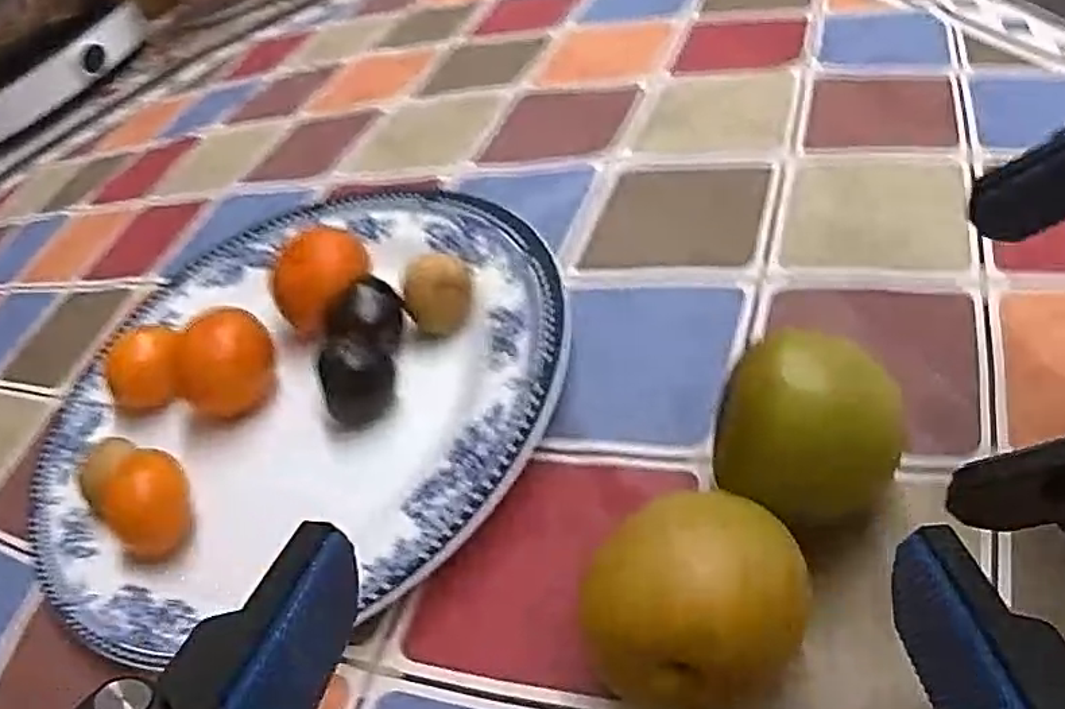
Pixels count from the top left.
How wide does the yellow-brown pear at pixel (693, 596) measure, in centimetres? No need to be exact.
The width of the yellow-brown pear at pixel (693, 596) is 5 centimetres.
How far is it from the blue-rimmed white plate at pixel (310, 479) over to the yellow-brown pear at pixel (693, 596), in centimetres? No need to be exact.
The blue-rimmed white plate at pixel (310, 479) and the yellow-brown pear at pixel (693, 596) sit about 15 centimetres from each other.
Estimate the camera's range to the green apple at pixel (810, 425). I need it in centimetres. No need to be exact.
From the viewpoint of this photo, the green apple at pixel (810, 425) is 18 centimetres away.
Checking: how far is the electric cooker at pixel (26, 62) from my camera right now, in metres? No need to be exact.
The electric cooker at pixel (26, 62) is at a depth of 0.62 metres.
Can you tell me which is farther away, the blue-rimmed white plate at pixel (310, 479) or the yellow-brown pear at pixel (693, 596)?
Depth comparison of the blue-rimmed white plate at pixel (310, 479) and the yellow-brown pear at pixel (693, 596): the farther is the blue-rimmed white plate.
